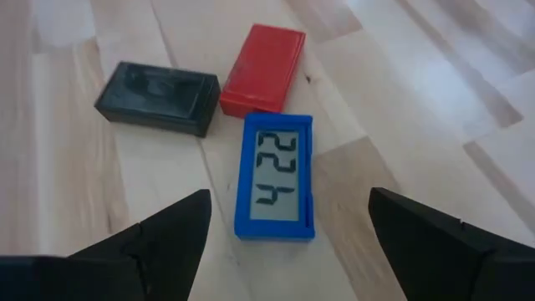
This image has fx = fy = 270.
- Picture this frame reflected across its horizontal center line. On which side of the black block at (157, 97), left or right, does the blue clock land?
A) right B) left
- A
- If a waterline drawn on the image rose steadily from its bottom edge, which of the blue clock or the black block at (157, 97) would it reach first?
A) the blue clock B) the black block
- A
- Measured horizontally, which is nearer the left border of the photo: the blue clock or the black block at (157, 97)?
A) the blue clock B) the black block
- B
